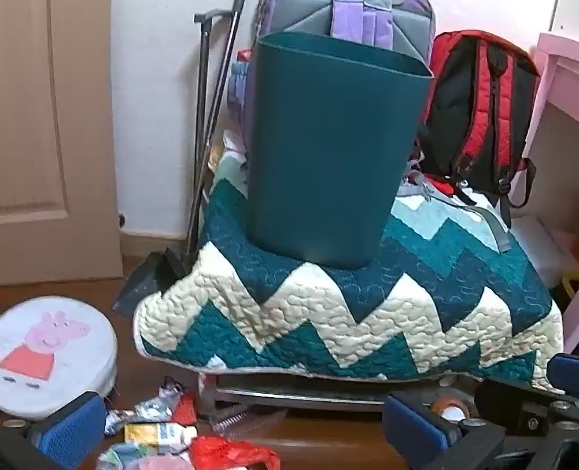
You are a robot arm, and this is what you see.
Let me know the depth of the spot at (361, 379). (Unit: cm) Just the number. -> 70
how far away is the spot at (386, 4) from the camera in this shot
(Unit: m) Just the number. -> 0.64
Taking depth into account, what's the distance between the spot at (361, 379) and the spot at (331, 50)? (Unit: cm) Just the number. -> 54
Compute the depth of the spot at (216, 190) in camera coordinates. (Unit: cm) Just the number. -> 77
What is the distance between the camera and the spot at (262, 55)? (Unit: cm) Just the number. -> 48
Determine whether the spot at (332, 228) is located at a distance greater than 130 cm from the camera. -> nope
